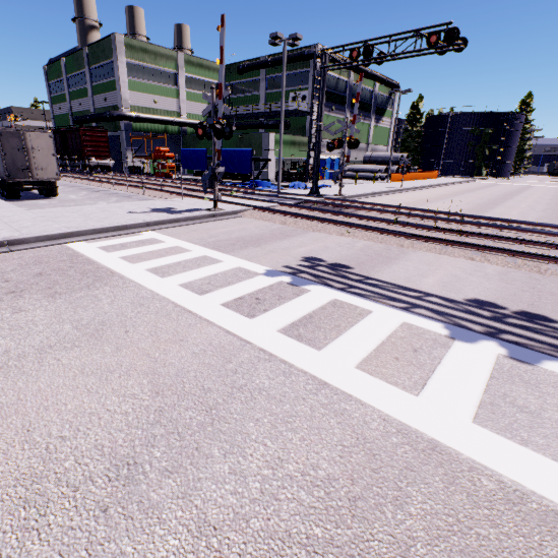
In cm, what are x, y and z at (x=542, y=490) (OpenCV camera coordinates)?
(229, 184, 301)

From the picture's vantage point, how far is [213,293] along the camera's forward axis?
21.9 ft

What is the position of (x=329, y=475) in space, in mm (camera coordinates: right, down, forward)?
(448, 1754, 3010)

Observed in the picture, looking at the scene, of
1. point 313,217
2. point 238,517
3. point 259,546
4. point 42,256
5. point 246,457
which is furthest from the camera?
point 313,217

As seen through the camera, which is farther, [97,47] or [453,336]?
[97,47]

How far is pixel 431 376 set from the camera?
4.45 m

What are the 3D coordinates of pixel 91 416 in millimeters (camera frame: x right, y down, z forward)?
(-2014, 1466, 3468)

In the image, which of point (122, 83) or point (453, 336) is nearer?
point (453, 336)

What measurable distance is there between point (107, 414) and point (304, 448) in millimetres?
2132

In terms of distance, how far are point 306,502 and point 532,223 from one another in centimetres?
1663

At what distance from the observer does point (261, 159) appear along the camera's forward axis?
116 ft

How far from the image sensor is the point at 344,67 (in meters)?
19.6

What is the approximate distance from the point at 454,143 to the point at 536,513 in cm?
7859

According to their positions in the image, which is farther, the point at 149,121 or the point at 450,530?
the point at 149,121

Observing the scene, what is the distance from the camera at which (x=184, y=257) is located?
885 cm

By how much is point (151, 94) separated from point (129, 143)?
7.01 meters

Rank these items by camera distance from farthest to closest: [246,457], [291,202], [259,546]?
[291,202] → [246,457] → [259,546]

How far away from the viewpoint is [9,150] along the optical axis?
1722 centimetres

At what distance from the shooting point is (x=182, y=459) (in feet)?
10.0

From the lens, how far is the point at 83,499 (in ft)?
8.72

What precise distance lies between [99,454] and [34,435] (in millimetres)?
768

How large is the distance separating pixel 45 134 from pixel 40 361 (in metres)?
20.1

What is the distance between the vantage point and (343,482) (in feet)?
9.69
